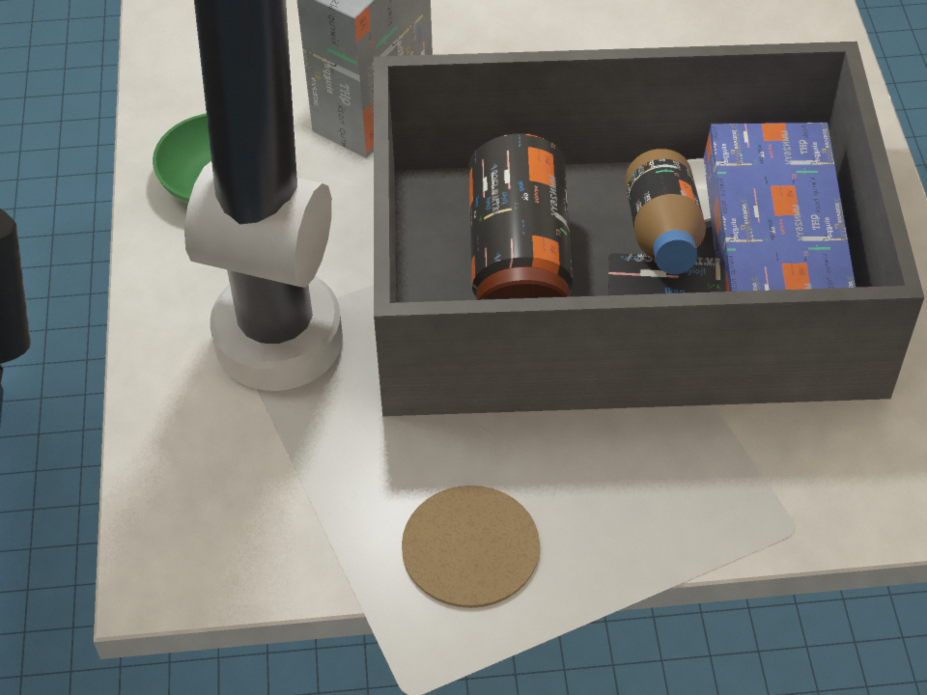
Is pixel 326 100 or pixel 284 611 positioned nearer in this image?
pixel 284 611

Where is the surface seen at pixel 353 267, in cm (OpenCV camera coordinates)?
(-8.8, -6.4, 131.7)

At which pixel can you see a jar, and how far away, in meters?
[519,219], 1.214 meters

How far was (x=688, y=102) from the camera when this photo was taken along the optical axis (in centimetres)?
132.7

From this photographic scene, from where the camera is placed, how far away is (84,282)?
2.16 metres

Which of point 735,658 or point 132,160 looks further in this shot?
point 735,658

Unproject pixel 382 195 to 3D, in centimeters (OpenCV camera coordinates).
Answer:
(-5.9, -11.1, 120.1)

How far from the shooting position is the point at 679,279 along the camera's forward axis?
1.22m

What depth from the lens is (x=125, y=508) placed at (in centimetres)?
118.3

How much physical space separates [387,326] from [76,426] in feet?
3.22

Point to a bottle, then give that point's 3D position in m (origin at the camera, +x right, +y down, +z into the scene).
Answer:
(665,208), at (0.147, -0.101, 1.196)

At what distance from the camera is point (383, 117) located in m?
1.25

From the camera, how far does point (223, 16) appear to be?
1.01 meters

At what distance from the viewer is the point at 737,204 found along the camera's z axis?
4.061ft

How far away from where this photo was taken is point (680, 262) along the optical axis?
46.80 inches

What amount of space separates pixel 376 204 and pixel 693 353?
0.25 metres

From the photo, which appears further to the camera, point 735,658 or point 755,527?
point 735,658

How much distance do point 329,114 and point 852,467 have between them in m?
0.52

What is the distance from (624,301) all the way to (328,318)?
9.30 inches
